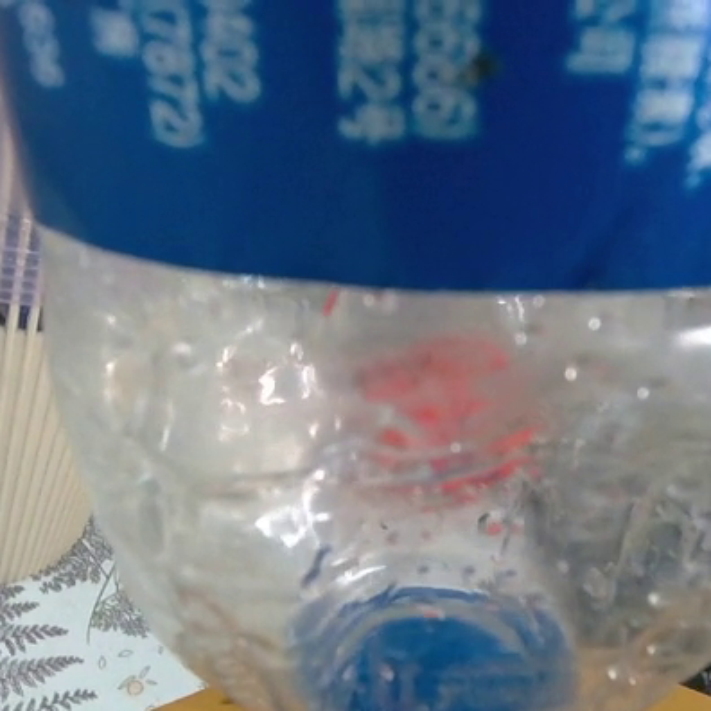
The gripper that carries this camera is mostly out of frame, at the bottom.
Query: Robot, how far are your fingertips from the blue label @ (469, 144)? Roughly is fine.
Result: 7 cm.
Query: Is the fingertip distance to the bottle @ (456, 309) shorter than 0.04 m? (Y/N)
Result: N.
